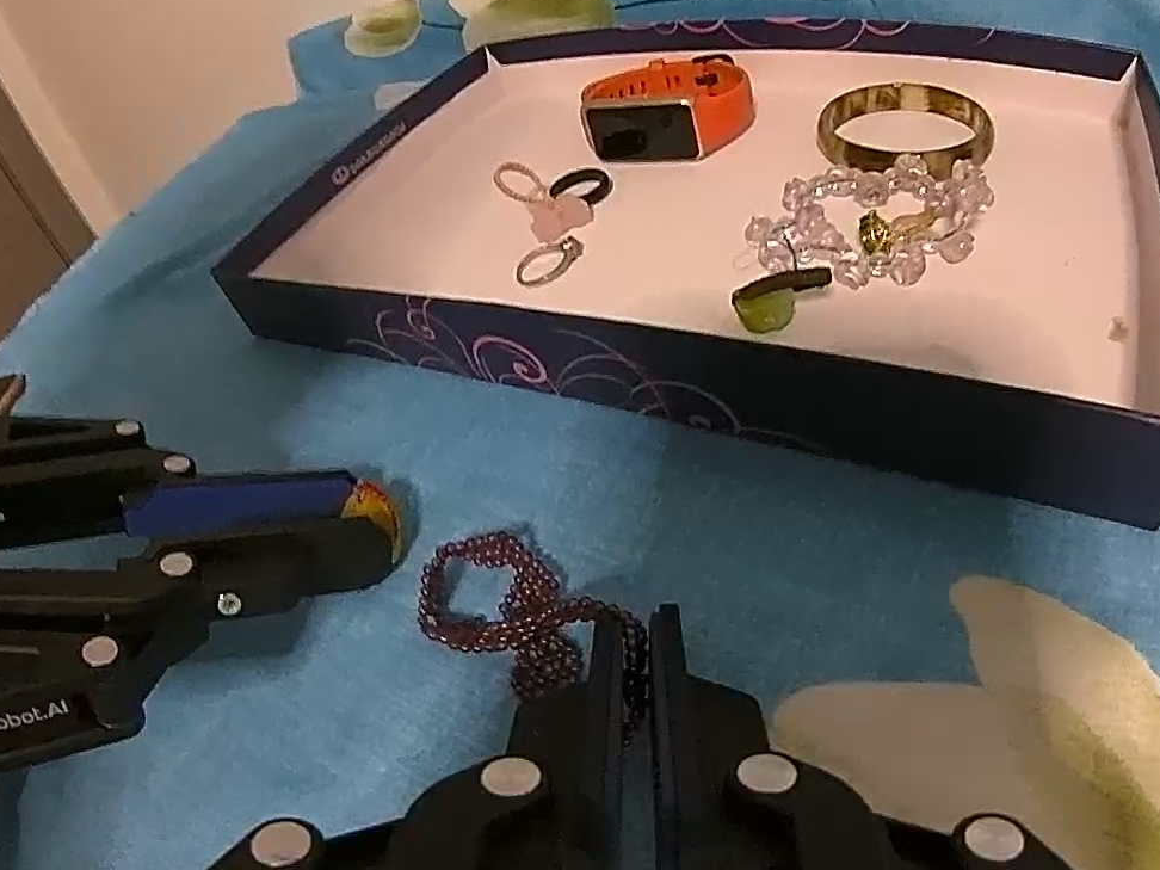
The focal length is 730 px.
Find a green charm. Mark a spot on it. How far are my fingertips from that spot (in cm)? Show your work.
Where the fingertips would meet: at (635, 656), depth ≈ 12.9 cm
Green charm: at (766, 304), depth ≈ 17.6 cm
Ahead = object depth − fingertip depth = 17.6 − 12.9 = 4.7 cm
Right of the fingertips ≈ 3.3 cm
Down from the fingertips ≈ -7.3 cm
Straight-line distance = √(ahead² + right² + down²) = √(4.7² + 3.3² + (-7.3)²) = 9.3 cm
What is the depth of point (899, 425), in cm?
13.4
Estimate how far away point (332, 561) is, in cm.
15.1
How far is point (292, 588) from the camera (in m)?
0.14
